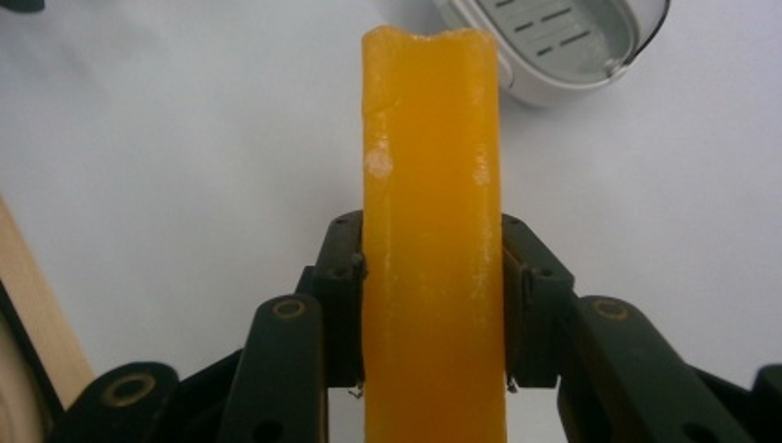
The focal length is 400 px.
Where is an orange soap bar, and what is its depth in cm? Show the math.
Position in the image: (432, 231)
Opposite edges: (363, 236), (500, 233)
Apparent size = sqrt((500 - 363)^2 + (236 - 233)^2) = 137 px
Real size: about 2.9 cm
Distance from the camera = focal length * real size / apparent size = 400 * 2.9 / 137 = 8.5 cm
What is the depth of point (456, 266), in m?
0.08
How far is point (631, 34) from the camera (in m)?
0.19
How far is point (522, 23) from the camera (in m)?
0.20
